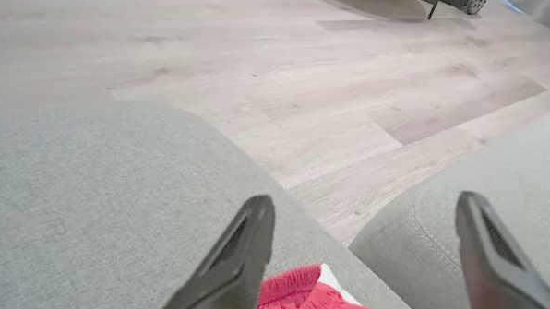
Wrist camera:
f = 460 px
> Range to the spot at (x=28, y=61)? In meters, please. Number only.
1.135
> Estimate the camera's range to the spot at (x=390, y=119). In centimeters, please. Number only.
136.4
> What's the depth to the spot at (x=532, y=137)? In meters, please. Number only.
0.709
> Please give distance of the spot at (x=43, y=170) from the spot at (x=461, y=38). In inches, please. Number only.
91.0
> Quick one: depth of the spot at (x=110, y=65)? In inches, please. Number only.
47.6
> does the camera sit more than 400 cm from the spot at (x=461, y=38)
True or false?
False
